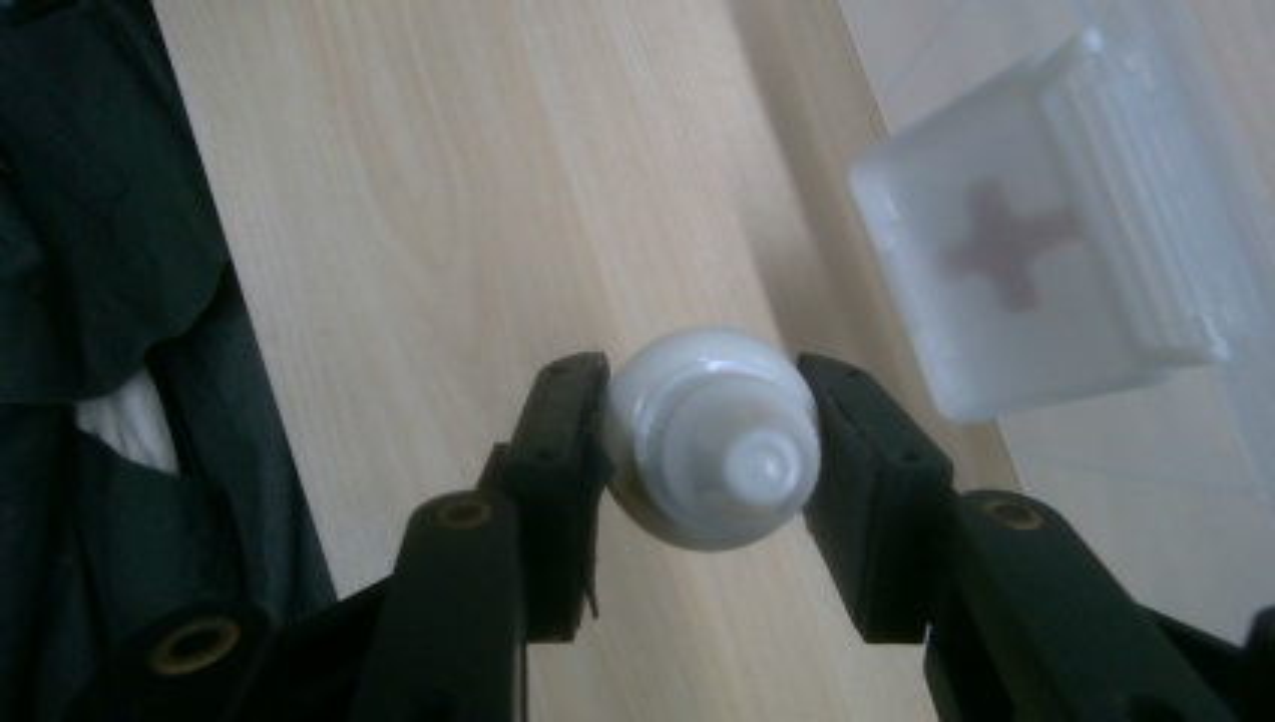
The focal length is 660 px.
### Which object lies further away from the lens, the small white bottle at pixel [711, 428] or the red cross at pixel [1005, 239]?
the red cross

